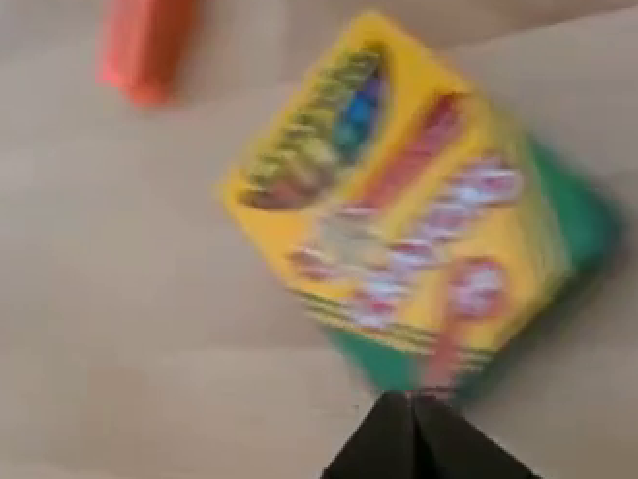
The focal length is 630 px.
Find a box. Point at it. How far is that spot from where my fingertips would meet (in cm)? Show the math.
Where the fingertips would meet: at (416, 423), depth ≈ 10.9 cm
Box: at (421, 222), depth ≈ 16.0 cm
Forward = object depth − fingertip depth = 16.0 − 10.9 = 5.1 cm
Right of the fingertips ≈ 0.6 cm
Down from the fingertips ≈ -4.2 cm
Distance = √(forward² + right² + down²) = √(5.1² + 0.6² + (-4.2)²) = 6.6 cm
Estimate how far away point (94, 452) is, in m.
0.24
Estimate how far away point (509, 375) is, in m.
0.17
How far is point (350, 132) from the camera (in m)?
0.17
